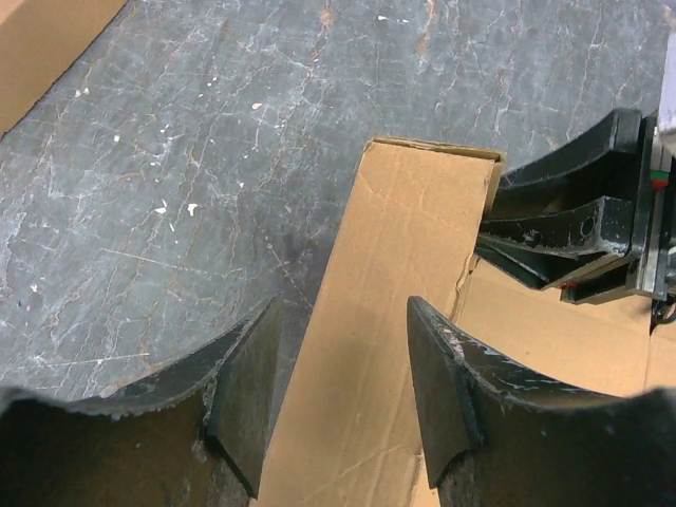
Between the point at <386, 411> and the point at <67, 150>, which is at greater depth?
Options: the point at <67, 150> | the point at <386, 411>
the point at <67, 150>
is the point at <263, 216> nearer to camera compared to the point at <473, 80>
Options: Yes | No
Yes
What distance is the point at <229, 58> from the camera at?
Options: 4 inches | 15 inches | 8 inches | 28 inches
15 inches
